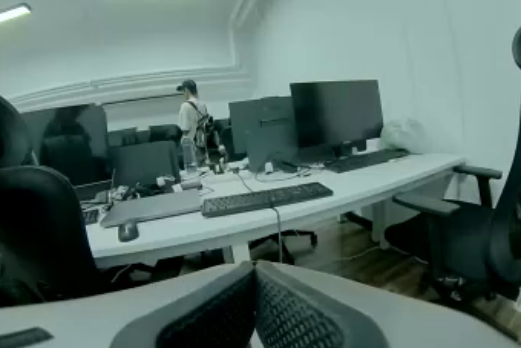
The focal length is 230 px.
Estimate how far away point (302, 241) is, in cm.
188.0
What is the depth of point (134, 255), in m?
0.568
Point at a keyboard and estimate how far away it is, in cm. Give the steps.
Position in the image: (267, 196)
Opposite edges: (201, 209), (329, 189)
Size in the image = √((329 - 201)² + (209 - 189)²) = 130 px
Actual size ≈ 45.0 cm
Distance from the camera = focal length · actual size / size in the image = 230 · 45.0 / 130 = 79.6 cm
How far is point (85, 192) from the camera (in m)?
0.948
